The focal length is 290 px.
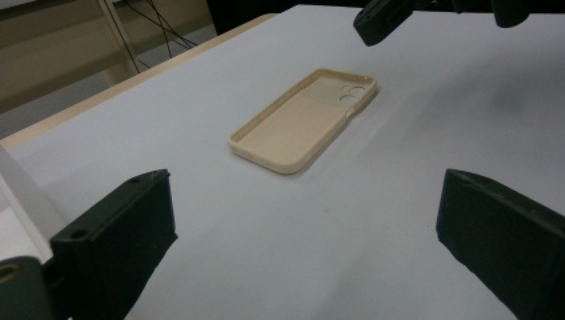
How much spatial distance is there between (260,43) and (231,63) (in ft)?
0.26

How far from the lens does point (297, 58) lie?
16.69 inches

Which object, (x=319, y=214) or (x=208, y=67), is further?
(x=208, y=67)

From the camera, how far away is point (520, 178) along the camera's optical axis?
0.687 feet

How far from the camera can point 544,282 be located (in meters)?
0.06

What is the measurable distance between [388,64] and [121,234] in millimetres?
379

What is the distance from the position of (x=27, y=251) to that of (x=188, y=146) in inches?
5.80

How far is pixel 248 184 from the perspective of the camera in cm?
23.9

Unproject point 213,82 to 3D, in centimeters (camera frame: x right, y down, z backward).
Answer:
(-9.5, -10.9, -40.0)

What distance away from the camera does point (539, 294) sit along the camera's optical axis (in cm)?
6.4

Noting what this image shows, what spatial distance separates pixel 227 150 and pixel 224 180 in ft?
0.14

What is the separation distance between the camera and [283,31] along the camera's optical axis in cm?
51.9

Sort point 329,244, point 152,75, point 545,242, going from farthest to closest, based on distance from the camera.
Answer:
point 152,75 → point 329,244 → point 545,242

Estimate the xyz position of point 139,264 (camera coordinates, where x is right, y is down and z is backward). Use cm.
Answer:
(-3.6, 2.6, -7.3)

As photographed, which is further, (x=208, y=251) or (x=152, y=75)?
(x=152, y=75)

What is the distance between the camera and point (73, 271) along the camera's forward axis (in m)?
0.06

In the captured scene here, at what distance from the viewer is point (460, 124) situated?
0.867 feet

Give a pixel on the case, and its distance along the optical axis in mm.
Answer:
(300, 123), 297 mm
